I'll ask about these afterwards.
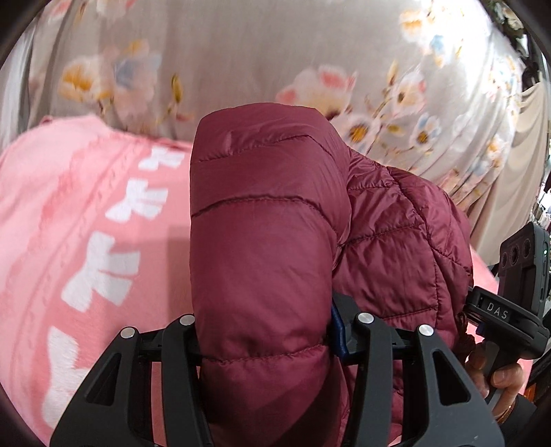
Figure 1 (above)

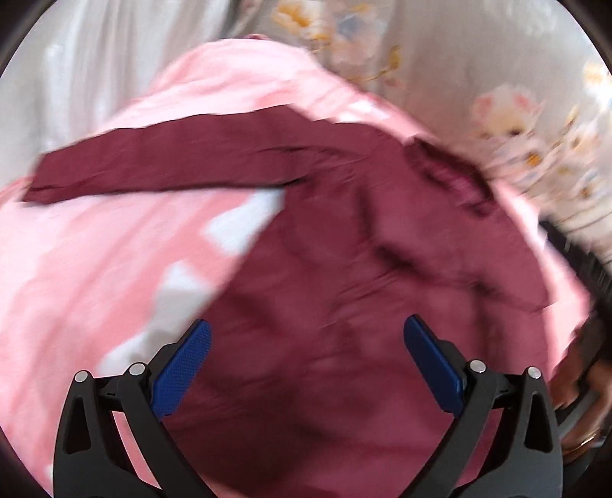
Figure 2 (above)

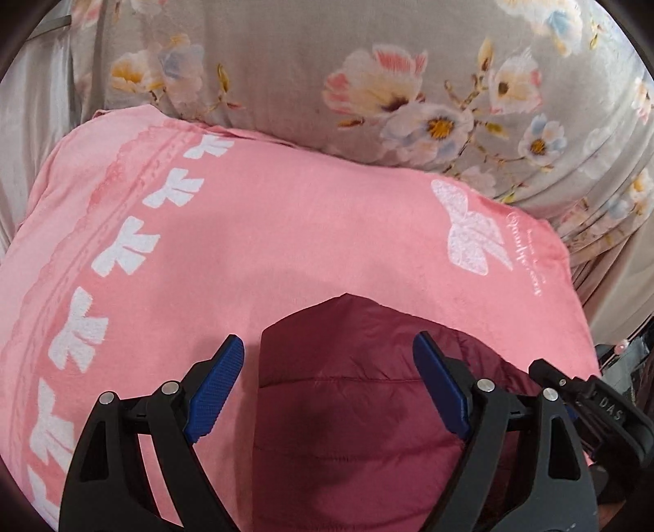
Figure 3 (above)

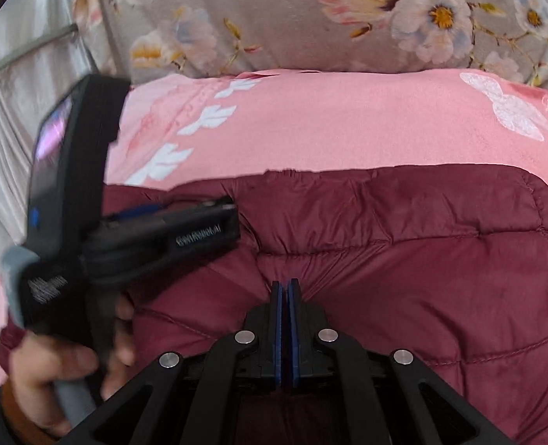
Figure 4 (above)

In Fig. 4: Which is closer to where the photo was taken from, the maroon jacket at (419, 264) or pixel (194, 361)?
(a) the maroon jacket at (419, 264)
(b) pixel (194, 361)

(b)

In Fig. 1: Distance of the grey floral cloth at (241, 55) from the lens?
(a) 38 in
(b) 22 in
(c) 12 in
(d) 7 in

(c)

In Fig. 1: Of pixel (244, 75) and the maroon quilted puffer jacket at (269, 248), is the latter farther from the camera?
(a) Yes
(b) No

(b)

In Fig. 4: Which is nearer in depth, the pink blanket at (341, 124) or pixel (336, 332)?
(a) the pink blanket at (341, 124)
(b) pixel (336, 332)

(b)

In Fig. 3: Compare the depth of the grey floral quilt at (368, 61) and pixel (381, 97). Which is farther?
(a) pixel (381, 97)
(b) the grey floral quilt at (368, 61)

(a)

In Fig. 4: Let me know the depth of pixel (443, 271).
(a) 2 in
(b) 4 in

(b)

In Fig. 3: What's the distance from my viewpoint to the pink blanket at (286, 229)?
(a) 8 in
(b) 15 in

(b)

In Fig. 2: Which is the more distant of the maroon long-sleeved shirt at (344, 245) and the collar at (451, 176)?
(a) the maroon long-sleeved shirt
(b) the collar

(b)

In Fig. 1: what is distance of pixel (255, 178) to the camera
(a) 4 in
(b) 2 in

(a)

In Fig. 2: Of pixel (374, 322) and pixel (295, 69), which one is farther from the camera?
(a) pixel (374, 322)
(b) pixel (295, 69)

(b)

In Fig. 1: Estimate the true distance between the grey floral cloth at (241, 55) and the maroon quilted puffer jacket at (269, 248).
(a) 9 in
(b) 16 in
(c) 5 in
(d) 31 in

(b)

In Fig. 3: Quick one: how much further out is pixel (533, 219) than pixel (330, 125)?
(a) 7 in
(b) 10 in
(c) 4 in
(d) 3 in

(c)

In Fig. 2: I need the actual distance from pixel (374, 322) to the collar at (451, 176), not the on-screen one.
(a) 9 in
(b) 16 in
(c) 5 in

(b)

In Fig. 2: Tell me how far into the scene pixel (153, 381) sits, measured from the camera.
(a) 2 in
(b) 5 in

(a)

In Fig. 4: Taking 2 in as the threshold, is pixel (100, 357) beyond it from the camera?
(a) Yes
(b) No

(a)

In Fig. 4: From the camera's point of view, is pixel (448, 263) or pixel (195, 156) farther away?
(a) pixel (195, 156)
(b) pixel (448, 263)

(a)

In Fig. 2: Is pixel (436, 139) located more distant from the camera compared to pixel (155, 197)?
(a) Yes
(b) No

(a)

